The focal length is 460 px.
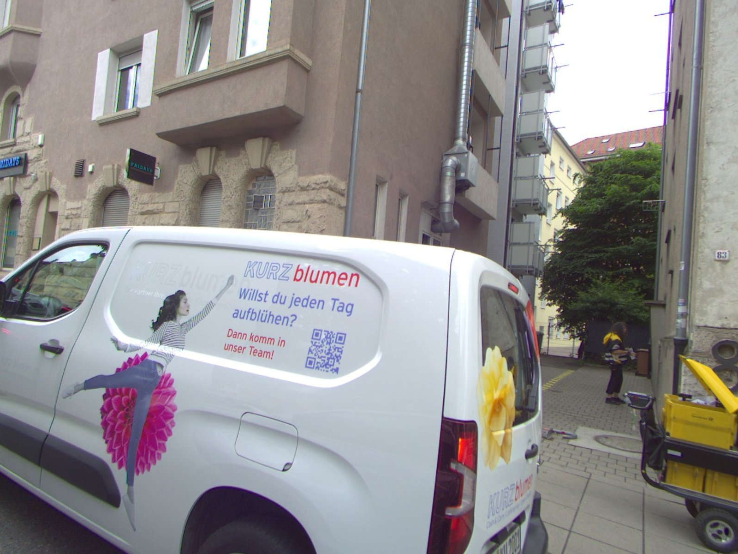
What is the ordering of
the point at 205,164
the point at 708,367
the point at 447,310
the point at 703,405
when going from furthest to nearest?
the point at 205,164, the point at 708,367, the point at 703,405, the point at 447,310

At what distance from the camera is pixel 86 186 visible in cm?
1171

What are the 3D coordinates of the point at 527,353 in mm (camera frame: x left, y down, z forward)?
(-747, 348, 2158)

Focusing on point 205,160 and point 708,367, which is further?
point 205,160

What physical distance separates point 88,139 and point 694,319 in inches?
531

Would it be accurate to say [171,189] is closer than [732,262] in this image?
No

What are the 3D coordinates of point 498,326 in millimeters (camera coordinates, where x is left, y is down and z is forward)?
(-492, 183, 1751)

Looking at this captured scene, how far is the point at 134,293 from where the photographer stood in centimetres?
233

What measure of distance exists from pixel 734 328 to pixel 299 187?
20.4 feet

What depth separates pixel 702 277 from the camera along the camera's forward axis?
16.3 feet

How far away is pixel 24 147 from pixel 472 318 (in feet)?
54.8

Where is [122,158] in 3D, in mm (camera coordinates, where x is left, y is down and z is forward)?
(6010, -2770, 10977)

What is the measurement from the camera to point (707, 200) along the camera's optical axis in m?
5.01

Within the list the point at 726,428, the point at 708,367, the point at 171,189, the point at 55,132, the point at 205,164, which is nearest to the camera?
the point at 726,428

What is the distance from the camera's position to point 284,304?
193cm

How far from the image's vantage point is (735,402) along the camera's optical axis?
3.74m

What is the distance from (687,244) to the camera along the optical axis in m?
6.68

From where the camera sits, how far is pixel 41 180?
41.9 ft

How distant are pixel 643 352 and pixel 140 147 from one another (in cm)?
1697

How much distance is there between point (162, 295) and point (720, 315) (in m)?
5.40

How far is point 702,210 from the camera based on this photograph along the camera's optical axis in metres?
5.16

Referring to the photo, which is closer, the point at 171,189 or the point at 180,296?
the point at 180,296

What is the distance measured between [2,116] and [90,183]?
6417 mm
